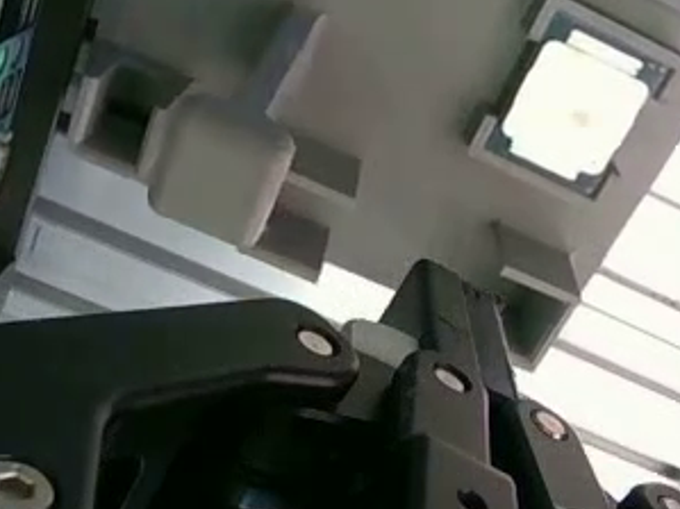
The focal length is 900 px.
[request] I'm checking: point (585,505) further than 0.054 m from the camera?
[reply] yes
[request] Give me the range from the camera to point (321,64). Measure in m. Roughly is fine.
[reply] 0.35
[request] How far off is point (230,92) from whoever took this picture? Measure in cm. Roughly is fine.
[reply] 35
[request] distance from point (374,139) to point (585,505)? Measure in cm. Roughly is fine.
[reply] 26
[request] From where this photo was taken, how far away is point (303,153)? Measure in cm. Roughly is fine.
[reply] 34
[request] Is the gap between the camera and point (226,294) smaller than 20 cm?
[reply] no
